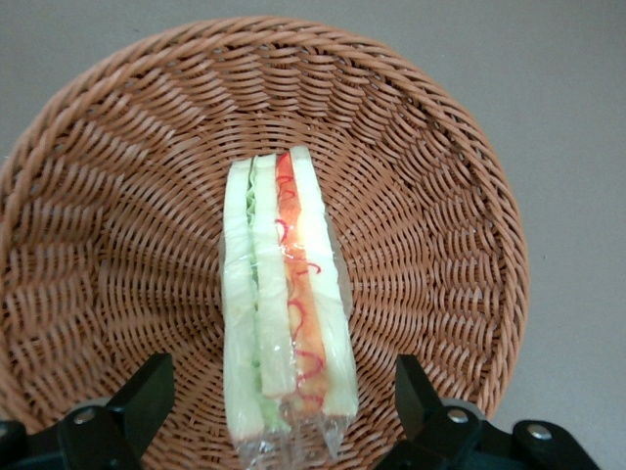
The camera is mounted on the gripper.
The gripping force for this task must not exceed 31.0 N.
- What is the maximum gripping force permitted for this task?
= 31.0 N
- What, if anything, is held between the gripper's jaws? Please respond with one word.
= Nothing
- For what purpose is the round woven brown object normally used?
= Holding or carrying items
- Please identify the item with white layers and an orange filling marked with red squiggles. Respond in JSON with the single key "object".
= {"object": "sandwich"}
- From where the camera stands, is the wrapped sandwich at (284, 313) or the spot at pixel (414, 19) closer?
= wrapped sandwich at (284, 313)
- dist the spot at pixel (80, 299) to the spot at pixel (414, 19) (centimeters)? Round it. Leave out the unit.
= 28
